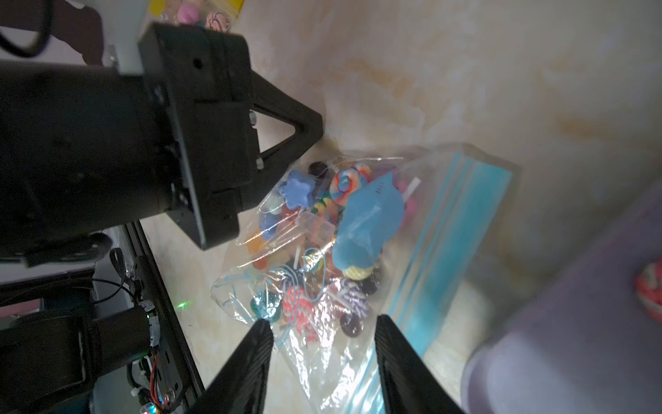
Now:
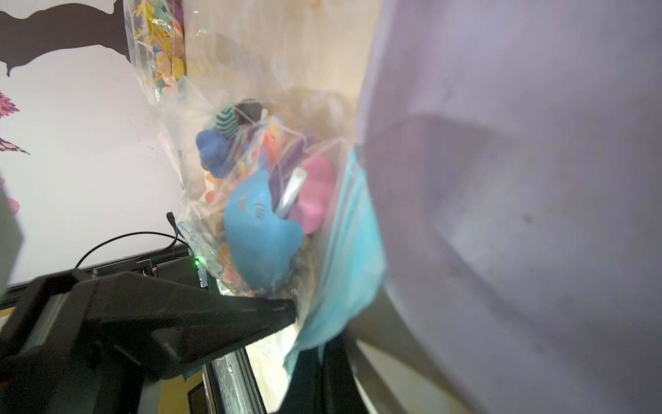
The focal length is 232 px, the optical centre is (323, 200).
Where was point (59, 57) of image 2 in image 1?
out of view
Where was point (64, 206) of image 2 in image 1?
out of view
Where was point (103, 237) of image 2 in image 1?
out of view
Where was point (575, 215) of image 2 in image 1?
out of view
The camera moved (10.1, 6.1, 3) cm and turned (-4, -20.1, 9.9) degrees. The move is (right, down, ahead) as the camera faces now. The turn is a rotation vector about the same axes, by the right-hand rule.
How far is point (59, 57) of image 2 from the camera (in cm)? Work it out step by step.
In image 1: out of view, so can't triangulate
Depth by eye ≈ 37.5 cm
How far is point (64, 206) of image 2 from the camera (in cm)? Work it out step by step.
In image 1: out of view, so can't triangulate
Depth by eye ≈ 47.9 cm
